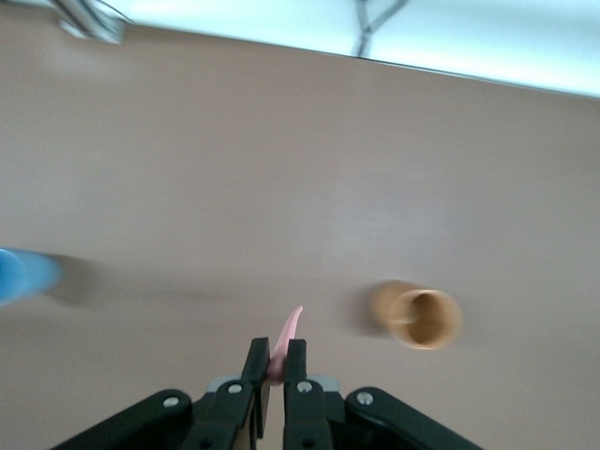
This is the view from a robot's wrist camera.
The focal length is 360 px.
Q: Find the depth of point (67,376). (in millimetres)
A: 576 millimetres
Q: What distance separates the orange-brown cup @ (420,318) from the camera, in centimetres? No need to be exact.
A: 57 centimetres
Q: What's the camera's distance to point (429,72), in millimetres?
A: 608 millimetres
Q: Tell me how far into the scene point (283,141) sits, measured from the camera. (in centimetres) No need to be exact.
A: 60 centimetres
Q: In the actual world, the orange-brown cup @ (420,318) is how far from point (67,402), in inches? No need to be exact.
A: 23 inches
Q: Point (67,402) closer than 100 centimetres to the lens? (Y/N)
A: Y
